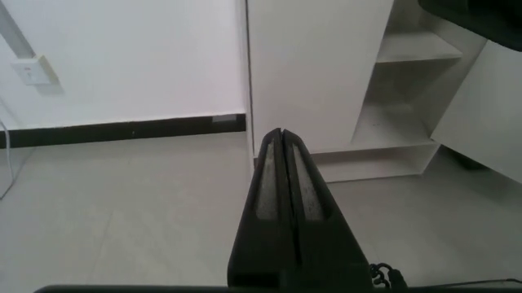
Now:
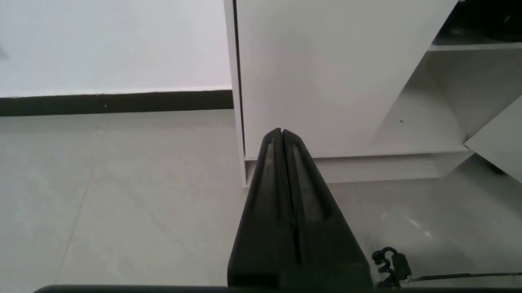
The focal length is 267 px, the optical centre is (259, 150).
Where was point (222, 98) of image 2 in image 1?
[234, 122]
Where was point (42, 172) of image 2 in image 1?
[80, 186]
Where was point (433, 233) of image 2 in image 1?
[419, 217]
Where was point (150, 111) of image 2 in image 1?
[170, 136]
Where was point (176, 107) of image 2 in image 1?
[192, 131]
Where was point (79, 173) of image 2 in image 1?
[111, 186]
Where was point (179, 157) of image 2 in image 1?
[196, 169]
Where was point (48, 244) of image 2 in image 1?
[85, 242]
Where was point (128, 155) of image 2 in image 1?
[153, 170]
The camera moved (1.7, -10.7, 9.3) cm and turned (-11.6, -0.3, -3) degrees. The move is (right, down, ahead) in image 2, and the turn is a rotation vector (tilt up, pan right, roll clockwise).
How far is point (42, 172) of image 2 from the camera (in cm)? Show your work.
In image 1: (80, 186)
Lens distortion: small
With the camera's turn undone = (80, 186) rotated by (11.6, 0.3, 3) degrees = (82, 122)
Disparity in y = 122 - 172 = -50 px
Pixels from centre = 122 - 150 = -28 px
Depth = (focal length · move down - pixels from centre · move ahead) / disparity = (267 · (-10.7) - (-28) · 9.3) / (-50) = (-2856.9 - (-260.4)) / (-50) = -2596.5 / (-50) = 51.9 cm
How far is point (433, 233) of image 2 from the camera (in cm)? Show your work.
In image 1: (419, 217)
Lens distortion: small
With the camera's turn undone = (419, 217) rotated by (11.6, 0.3, 3) degrees = (413, 170)
Disparity in y = 170 - 233 = -63 px
Pixels from centre = 170 - 150 = 20 px
Depth = (focal length · move down - pixels from centre · move ahead) / disparity = (267 · (-10.7) - 20 · 9.3) / (-63) = (-2856.9 - 186) / (-63) = -3042.9 / (-63) = 48.3 cm
